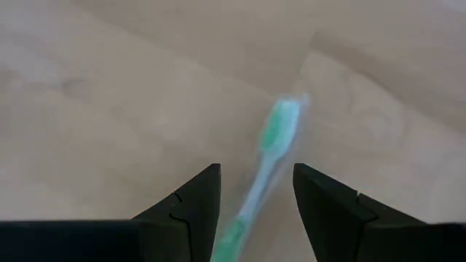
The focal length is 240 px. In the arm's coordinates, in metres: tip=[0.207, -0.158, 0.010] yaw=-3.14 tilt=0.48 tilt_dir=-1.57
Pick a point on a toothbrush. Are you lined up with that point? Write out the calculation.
Toothbrush: at (280, 130)
Where the gripper would land: (254, 171)
Offset right in the picture ≈ 0.014 m
Offset up in the picture ≈ 0.021 m
Picture right, in the arm's axes = (cos(yaw), sin(yaw)) = (cos(-3.14), sin(-3.14)) = (-1.000, -0.002)
Picture up, in the arm's axes = (-sin(yaw), cos(yaw)) = (0.002, -1.000)
Move = offset right × picture right + offset up × picture up = 0.014 × (-1.000, -0.002) + 0.021 × (0.002, -1.000) = (-0.014, -0.021) m
New position = tip + move = (0.207, -0.158) + (-0.014, -0.021) = (0.193, -0.179) m
Length of the move = √((-0.014)² + (-0.021)²) = 0.025 m
Lined up (within 0.02 m)? 0.025 ≥ 0.02, so no
